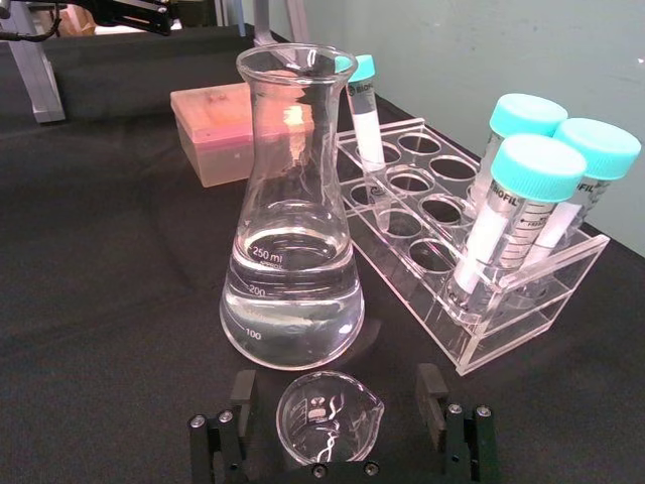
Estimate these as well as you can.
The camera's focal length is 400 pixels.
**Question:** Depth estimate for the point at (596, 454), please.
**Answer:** Around 19.5 cm.

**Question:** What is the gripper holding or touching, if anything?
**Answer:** Nothing that can be clearly seen

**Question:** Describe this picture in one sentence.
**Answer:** A robot gripper is near a small glass beaker on a black surface, with a flask of clear liquid, a clear rack of capped tubes and a plastic box beyond it.

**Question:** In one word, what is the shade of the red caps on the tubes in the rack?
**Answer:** Turquoise

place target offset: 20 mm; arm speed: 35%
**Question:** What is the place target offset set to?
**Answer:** The place target offset is 20 mm.

